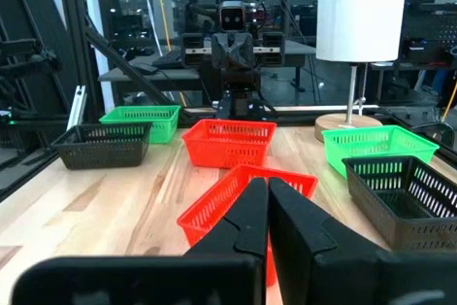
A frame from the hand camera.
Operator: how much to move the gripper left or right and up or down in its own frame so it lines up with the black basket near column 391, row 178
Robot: right by 22 cm / down by 17 cm
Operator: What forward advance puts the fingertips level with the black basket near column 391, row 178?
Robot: 31 cm
